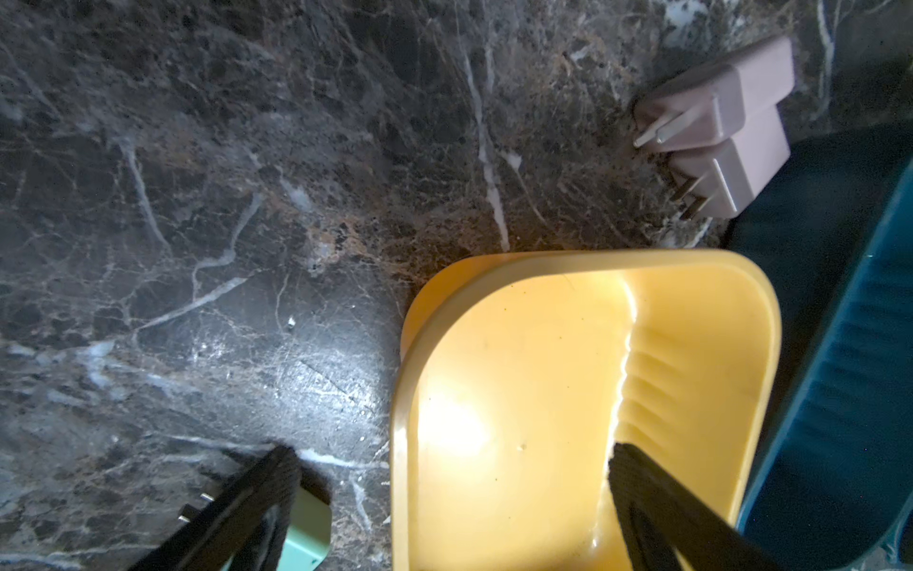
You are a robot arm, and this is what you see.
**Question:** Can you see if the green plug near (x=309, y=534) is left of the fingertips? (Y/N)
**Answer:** Y.

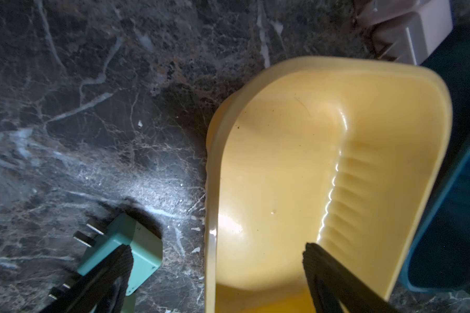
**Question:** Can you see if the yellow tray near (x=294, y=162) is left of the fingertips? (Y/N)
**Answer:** N.

